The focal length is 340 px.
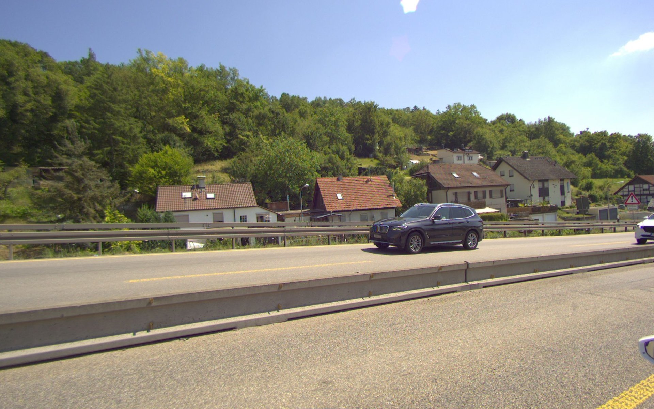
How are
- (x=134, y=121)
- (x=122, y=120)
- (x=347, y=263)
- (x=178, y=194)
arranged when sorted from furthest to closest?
(x=134, y=121)
(x=122, y=120)
(x=178, y=194)
(x=347, y=263)

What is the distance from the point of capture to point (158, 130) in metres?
60.6

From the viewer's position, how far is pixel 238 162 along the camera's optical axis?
52.3 metres

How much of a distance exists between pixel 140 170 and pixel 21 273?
4274 centimetres

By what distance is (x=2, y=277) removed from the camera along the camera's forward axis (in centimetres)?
658

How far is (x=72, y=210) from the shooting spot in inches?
1080

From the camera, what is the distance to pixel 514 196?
196ft

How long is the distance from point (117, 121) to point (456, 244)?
167 ft

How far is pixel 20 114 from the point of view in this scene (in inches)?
2041

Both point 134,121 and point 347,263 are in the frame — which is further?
point 134,121

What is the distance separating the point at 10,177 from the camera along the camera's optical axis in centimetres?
4245

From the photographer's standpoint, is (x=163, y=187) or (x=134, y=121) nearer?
(x=163, y=187)

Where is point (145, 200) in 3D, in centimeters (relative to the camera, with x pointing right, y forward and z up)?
(-2654, 4831, 86)

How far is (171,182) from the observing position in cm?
4625

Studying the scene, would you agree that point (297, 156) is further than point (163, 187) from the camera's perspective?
Yes

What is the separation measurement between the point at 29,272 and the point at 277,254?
5.60 metres

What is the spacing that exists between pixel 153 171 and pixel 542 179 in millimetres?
68697

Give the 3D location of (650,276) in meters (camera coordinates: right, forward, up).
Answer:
(7.21, 7.53, -1.49)

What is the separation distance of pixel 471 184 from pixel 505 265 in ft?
151

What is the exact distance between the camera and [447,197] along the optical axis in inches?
1896

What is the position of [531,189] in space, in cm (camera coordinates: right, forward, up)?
(3878, 6451, 317)

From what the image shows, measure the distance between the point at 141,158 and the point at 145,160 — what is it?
0.84 m

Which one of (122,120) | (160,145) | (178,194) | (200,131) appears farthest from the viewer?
(200,131)
